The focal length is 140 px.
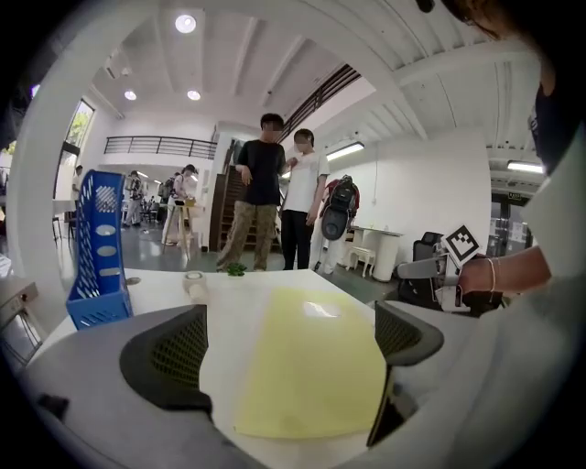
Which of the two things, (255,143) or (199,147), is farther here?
(199,147)

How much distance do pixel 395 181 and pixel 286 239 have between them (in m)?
2.29

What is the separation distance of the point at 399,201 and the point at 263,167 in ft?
7.55

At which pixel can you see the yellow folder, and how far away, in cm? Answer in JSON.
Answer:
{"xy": [307, 362], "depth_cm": 17.3}

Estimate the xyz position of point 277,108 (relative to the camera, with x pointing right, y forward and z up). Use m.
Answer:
(-0.806, 5.525, 6.454)

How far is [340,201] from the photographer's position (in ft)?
5.59

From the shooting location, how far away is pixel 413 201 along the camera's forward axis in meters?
1.84

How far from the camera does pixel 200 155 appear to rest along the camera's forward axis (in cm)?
498.4

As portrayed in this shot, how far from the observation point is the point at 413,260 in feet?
4.75

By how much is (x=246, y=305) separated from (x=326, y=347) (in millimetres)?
240

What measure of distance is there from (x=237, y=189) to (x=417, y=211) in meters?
4.67

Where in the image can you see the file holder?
(96, 247)

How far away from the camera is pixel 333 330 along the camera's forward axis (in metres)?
0.25

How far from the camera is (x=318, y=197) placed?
125.6 centimetres

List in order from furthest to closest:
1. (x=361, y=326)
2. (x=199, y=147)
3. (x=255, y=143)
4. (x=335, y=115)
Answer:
(x=199, y=147) > (x=335, y=115) > (x=255, y=143) > (x=361, y=326)

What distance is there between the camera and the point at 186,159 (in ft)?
15.07

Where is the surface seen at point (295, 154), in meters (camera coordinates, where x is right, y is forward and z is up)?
(0.040, 3.325, 2.135)

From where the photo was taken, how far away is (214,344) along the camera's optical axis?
0.20 metres

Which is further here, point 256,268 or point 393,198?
point 393,198
